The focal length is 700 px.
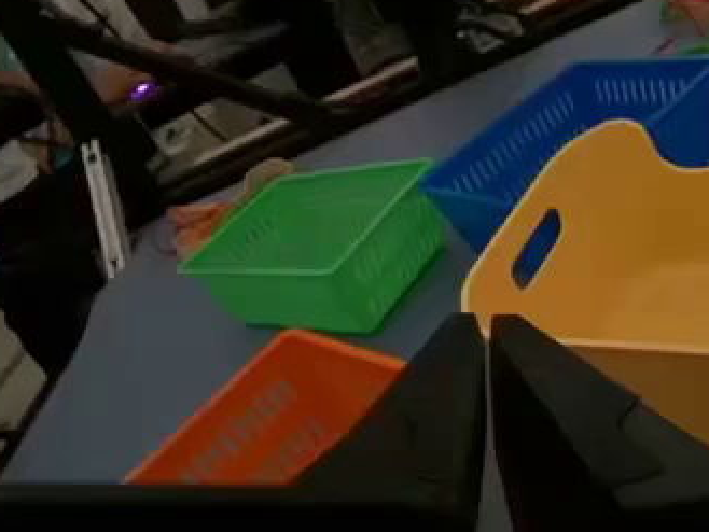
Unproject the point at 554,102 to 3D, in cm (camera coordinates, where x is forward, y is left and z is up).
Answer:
(44.2, -13.1, 10.7)

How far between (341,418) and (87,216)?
0.610m

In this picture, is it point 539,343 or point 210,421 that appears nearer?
point 539,343

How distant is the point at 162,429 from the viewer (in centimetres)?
43.7

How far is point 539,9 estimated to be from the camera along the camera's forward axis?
72.4 cm

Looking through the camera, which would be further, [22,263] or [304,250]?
[22,263]

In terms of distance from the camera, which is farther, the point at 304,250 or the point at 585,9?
the point at 585,9

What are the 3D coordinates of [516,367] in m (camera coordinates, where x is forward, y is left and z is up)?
(0.084, -0.020, -0.012)

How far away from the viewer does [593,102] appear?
17.33 inches

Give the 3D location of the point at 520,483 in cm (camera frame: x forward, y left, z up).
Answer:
(8.5, -2.0, -2.6)

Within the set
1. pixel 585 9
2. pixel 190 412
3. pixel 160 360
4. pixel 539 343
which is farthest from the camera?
pixel 585 9

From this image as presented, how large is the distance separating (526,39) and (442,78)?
94mm

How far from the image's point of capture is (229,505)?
1.42 inches

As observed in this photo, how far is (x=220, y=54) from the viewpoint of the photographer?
1.203 meters

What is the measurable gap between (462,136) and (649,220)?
0.292 m

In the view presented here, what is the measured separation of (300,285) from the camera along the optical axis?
0.401 meters

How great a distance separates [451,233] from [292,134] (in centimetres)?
35.0

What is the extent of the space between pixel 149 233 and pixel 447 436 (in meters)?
0.738

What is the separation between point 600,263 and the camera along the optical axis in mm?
304

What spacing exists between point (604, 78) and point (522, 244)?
0.212m

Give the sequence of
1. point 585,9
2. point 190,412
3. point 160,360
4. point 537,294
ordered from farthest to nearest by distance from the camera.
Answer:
point 585,9, point 160,360, point 190,412, point 537,294

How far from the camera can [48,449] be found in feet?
1.595

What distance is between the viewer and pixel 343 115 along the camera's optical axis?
72.7cm
